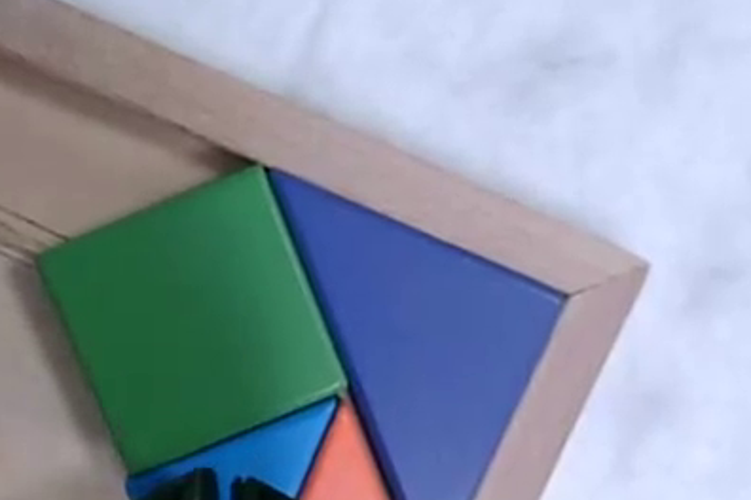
[request] Between the large dark blue triangle located at column 439, row 330 and the green square located at column 186, row 302, how far is it?
[reply] ~3.7 centimetres
[request] How wide is the green square, for grasping purposes?
[reply] ~3.4 centimetres
